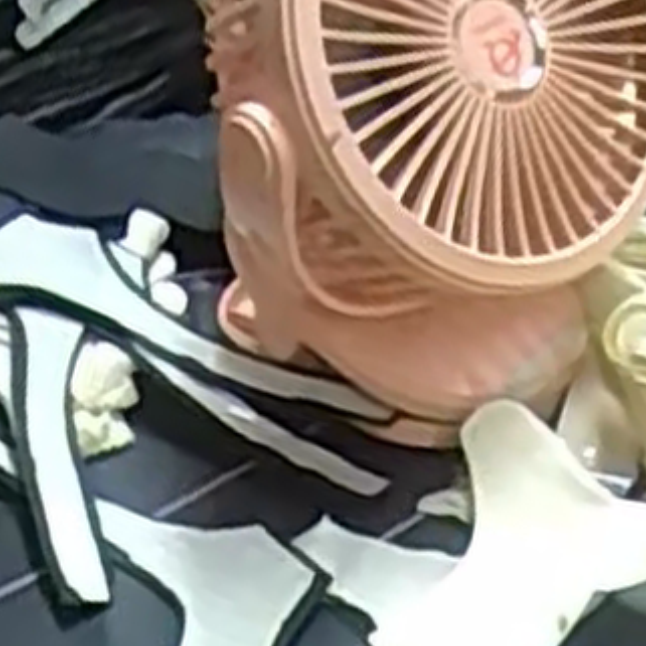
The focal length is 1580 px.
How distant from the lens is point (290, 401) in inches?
18.51

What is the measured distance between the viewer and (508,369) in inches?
18.08

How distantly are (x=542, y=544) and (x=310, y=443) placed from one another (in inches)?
3.49

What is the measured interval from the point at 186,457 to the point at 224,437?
1.3 centimetres

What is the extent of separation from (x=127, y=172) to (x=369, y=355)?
0.151 m

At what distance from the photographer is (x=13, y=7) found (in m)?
0.617

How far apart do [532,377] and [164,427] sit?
0.373 ft

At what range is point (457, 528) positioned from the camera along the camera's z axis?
1.391 feet

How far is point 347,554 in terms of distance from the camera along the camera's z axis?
423mm

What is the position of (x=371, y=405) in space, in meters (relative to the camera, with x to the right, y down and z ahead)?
(0.014, 0.024, 0.460)

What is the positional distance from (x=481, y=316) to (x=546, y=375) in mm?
26

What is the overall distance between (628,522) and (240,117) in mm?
138

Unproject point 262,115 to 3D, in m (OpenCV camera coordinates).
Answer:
(-0.014, -0.050, 0.388)

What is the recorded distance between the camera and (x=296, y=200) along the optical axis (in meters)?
0.408

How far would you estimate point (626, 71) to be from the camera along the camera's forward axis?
444 millimetres

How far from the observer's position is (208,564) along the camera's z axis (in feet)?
1.394

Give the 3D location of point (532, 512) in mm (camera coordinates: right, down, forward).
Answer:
(55, 49, 410)

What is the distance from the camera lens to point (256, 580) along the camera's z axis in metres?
0.414
